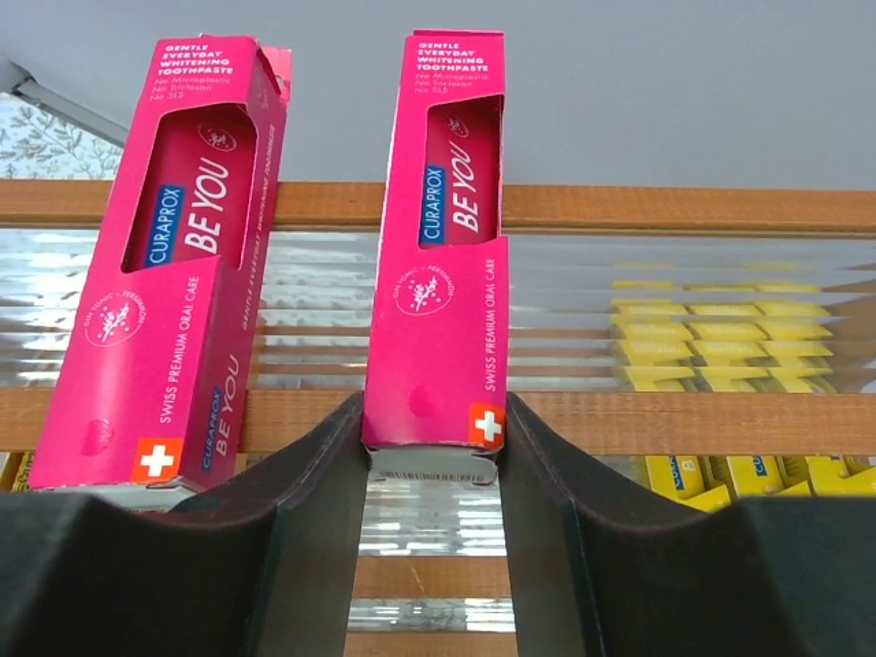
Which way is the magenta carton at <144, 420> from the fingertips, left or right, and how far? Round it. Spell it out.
left seven centimetres
